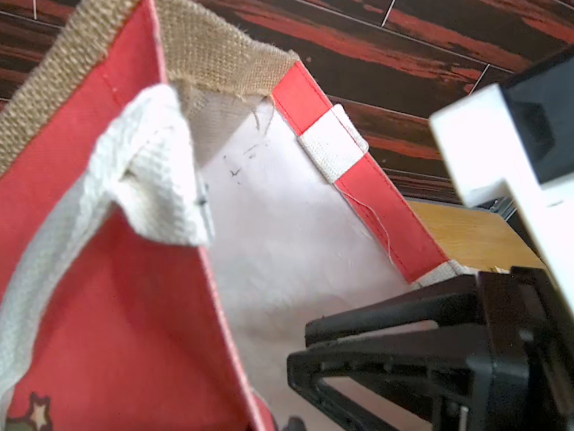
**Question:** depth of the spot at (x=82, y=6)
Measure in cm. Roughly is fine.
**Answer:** 9cm

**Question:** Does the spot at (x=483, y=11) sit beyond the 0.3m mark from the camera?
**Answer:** Yes

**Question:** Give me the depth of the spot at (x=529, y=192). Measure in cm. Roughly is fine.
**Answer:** 10cm

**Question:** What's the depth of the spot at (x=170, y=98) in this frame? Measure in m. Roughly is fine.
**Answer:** 0.08m

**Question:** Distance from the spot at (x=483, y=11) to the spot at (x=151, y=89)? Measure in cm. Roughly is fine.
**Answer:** 68cm

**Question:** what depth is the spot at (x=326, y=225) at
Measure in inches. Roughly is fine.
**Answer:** 9in

